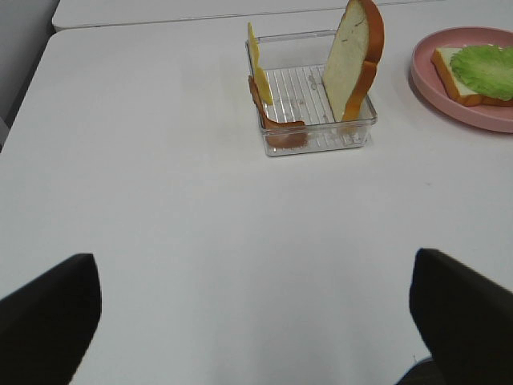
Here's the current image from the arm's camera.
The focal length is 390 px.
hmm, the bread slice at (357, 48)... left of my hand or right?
The answer is right.

